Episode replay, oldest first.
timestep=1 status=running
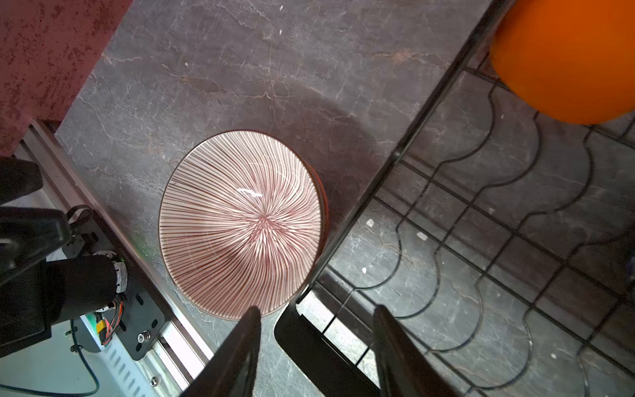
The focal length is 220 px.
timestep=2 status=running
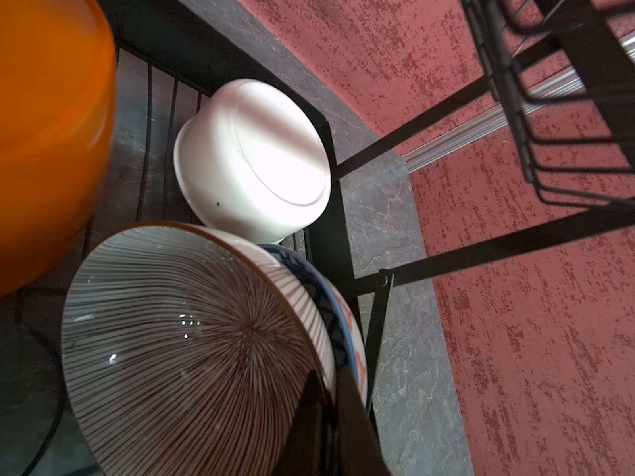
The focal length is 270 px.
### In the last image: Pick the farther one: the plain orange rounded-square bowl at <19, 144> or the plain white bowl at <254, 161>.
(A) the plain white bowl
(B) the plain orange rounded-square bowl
A

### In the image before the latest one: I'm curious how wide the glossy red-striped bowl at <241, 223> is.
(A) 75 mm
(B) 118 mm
B

